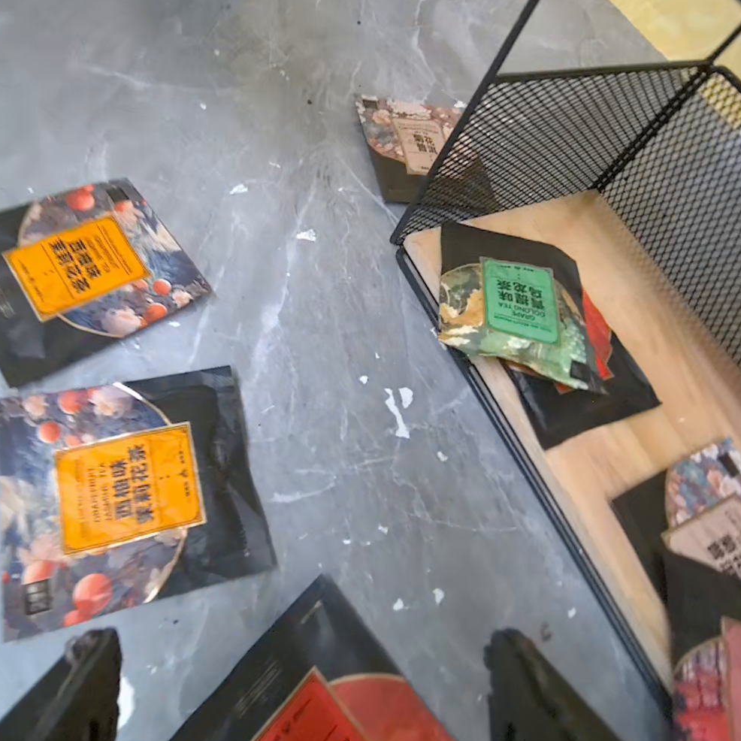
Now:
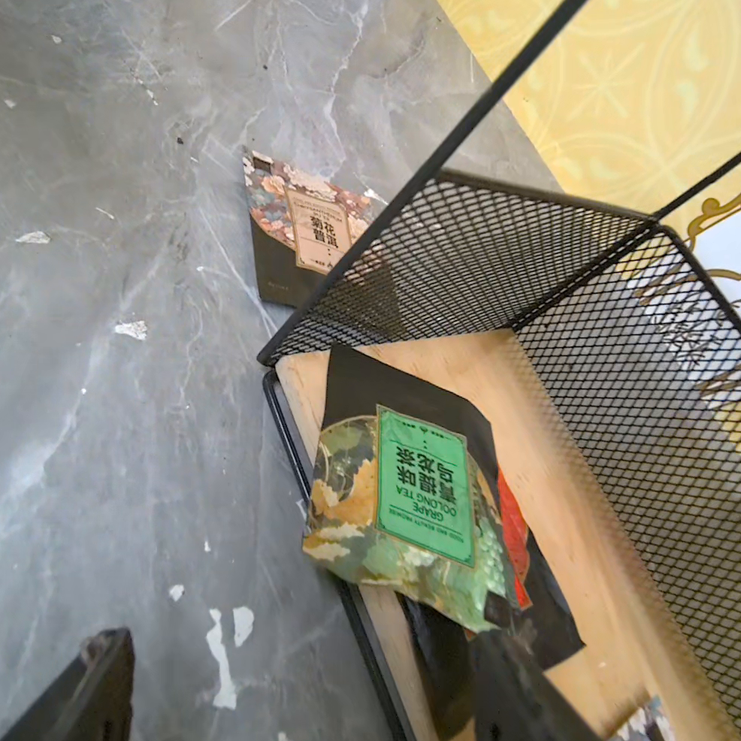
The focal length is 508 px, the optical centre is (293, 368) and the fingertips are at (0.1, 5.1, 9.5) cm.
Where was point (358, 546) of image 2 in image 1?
[475, 338]
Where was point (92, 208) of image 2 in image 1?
[266, 163]
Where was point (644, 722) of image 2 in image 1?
[716, 452]
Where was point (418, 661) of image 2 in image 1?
[525, 407]
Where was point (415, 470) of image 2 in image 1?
[511, 292]
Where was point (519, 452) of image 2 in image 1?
[606, 283]
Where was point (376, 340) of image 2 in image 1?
[475, 215]
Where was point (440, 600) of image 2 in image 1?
[535, 364]
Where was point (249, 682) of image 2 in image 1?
[415, 426]
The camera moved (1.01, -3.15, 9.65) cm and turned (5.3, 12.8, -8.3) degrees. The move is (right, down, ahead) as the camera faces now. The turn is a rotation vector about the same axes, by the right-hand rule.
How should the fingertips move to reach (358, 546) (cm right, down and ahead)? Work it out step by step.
In image 1: (475, 338)
Lens distortion: small, but non-square pixels can throw off triangulation
Estimated depth ~ 15.1 cm
Right of the camera ~ 1.9 cm
Down from the camera ~ 5.0 cm
Offset = (right, down, depth) - fingertips = (1.9, 5.0, 15.1) - (0.1, 5.1, 9.5) = (1.8, -0.1, 5.6) cm
If I closed now, would that point be between the fingertips? no
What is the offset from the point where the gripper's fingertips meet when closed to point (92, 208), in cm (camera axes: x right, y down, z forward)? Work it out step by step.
In image 1: (266, 163)
Lens distortion: small
With the camera's turn undone = (266, 163) rotated by (-5.3, -12.8, 8.3) degrees = (179, 201)
Disparity in x = 179 - 92 = 87 px
Pixels from centre = 179 - 293 = -114 px
Depth = (focal length * move right - pixels from centre * move ahead) / disparity = (508 * 1.01 - (-114) * 9.65) / 87 = (513.08 - (-1100.1)) / 87 = 1613.18 / 87 = 18.5 cm
Right of the camera ~ -7.4 cm
Down from the camera ~ -5.5 cm
Offset = (right, down, depth) - fingertips = (-7.4, -5.5, 18.5) - (0.1, 5.1, 9.5) = (-7.5, -10.6, 9.0) cm
If I closed now, would that point be between the fingertips? no
